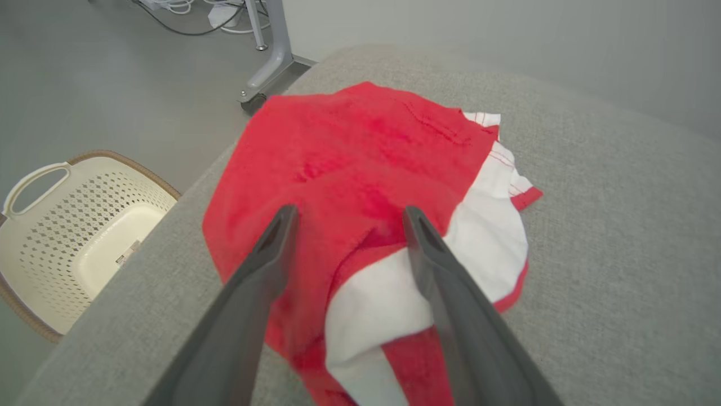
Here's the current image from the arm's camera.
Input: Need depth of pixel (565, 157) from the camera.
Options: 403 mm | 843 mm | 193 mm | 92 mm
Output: 193 mm
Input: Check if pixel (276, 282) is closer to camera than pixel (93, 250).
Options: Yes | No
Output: Yes
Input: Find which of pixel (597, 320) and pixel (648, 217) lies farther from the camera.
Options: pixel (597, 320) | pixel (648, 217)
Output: pixel (648, 217)
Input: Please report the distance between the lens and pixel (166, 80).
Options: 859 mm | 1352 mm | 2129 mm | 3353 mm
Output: 859 mm
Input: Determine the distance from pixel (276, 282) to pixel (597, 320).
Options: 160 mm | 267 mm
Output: 160 mm
